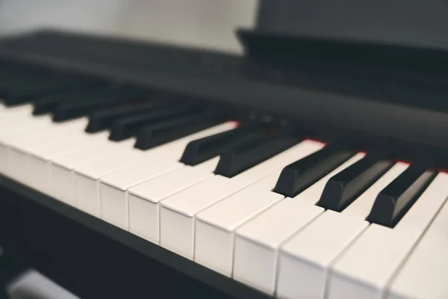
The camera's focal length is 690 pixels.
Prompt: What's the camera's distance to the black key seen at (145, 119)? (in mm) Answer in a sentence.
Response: Relative to the camera, the black key seen at (145, 119) sits at a depth of 546 millimetres.

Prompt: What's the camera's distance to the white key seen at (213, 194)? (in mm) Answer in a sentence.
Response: Relative to the camera, the white key seen at (213, 194) sits at a depth of 434 millimetres.

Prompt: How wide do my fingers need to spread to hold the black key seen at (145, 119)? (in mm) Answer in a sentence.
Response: The breadth of the black key seen at (145, 119) is about 10 millimetres.

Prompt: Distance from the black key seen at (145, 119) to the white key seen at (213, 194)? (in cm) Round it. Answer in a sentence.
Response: The Euclidean distance from the white key seen at (213, 194) to the black key seen at (145, 119) measures 14 centimetres.

